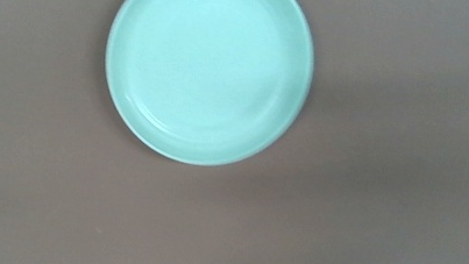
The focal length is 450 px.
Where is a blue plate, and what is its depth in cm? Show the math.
Pixel: (210, 62)
Edge pixels: (106, 61), (312, 61)
Apparent size = 312 − 106 = 206 px
True size ≈ 19.9 cm
Distance from the camera = focal length × true size / apparent size = 450 × 19.9 / 206 = 43.5 cm
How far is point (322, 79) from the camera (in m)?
0.47
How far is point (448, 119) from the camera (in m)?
0.49
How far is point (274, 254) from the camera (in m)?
0.54
